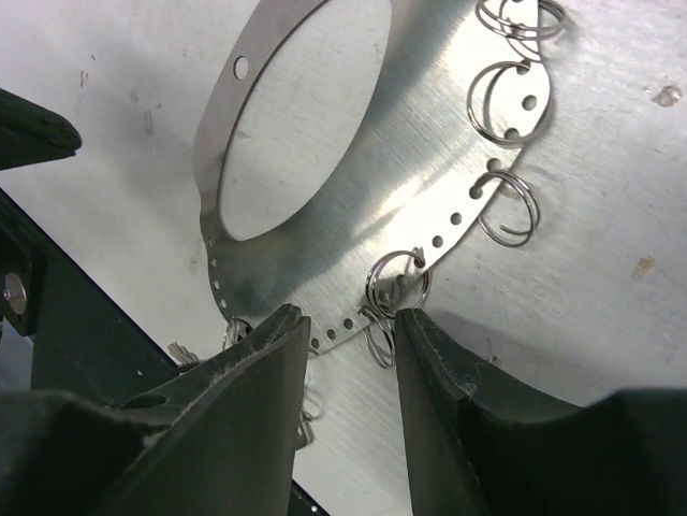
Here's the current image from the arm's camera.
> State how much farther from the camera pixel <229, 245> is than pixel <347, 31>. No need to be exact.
approximately 5 cm
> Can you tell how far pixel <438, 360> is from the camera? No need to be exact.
approximately 9 cm
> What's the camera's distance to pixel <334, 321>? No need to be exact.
approximately 18 cm
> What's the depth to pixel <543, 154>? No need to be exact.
approximately 13 cm
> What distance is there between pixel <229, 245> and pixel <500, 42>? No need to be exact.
approximately 14 cm
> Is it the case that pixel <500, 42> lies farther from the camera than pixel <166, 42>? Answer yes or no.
no
